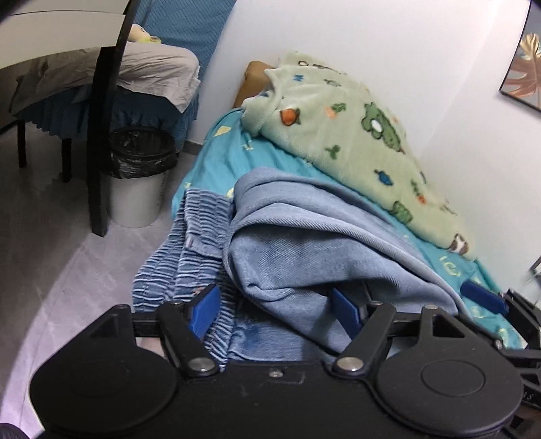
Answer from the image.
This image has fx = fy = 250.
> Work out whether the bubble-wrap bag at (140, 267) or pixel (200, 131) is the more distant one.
This image doesn't seem to have a bubble-wrap bag in it.
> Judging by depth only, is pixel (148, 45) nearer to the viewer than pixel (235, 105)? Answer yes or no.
yes
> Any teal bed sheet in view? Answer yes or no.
yes
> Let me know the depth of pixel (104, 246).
61.3 cm
